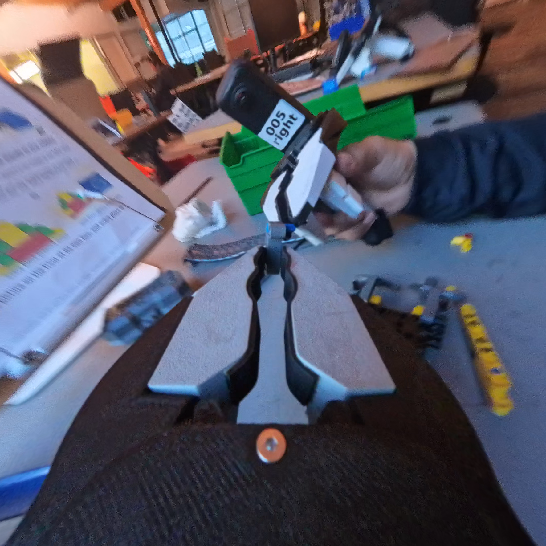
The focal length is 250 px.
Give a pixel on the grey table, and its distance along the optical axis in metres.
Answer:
[506, 280], 0.220 metres

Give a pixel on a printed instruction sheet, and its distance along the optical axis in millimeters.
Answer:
(42,216), 265 millimeters

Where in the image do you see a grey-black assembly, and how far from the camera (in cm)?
(404, 299), 23.6 cm

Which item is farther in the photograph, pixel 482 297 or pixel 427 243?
pixel 427 243

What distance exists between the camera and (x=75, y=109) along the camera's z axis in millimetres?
1530

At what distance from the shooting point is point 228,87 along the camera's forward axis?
8.37 inches

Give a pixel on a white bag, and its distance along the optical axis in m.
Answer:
[199,219], 0.430 m

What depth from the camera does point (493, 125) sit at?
0.238 meters

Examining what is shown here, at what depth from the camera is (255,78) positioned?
0.210 metres

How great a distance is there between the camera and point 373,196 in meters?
0.247

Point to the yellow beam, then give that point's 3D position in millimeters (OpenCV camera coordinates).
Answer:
(487, 360), at (143, 58, 164)

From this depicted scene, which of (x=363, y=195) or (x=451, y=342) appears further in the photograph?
(x=363, y=195)

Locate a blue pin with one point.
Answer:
(290,229)

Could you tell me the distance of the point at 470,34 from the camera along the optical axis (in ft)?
1.731

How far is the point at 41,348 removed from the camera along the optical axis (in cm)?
21.6

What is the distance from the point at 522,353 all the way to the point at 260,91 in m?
0.292

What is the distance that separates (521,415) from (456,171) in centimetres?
20.4

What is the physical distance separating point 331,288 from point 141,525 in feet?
0.267

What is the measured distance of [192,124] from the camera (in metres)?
3.095

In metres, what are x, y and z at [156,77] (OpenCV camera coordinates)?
(-1.492, -2.521, 3.183)

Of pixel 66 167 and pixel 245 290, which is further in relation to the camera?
pixel 66 167

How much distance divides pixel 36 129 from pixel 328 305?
0.399 meters

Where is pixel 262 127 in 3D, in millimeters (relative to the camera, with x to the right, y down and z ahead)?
(-9, -142, 241)
